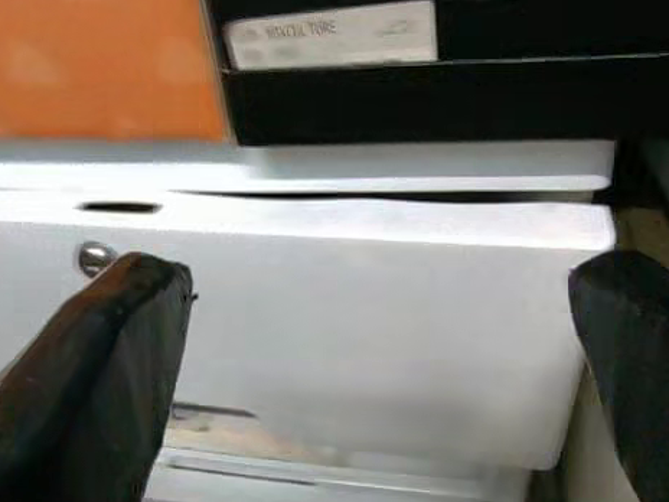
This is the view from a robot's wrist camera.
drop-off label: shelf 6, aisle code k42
Estimate the camera's range to the small metal stud at (95, 256). A rough figure will do. 10 in, roughly.
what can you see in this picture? there's a white panel with a round metal piece, an orange surface, a black box-like thing with a pale label, and two dark gripper fingers.
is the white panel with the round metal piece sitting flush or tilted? tilted, with a gap on top
what is distance between the small metal stud at (95, 256) and pixel (113, 316)
A rough figure will do. Best guess: 7 in.
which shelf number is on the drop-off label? the drop-off label says shelf 6.
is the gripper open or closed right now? open
